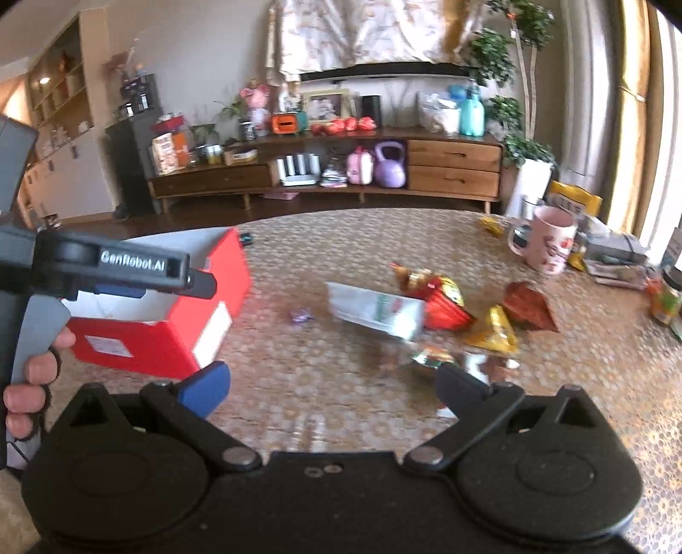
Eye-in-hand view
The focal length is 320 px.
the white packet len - 0.112 m
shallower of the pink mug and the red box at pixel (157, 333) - the red box
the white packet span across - 0.042 m
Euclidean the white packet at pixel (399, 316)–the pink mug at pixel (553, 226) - 0.310 m
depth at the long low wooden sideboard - 1.535 m
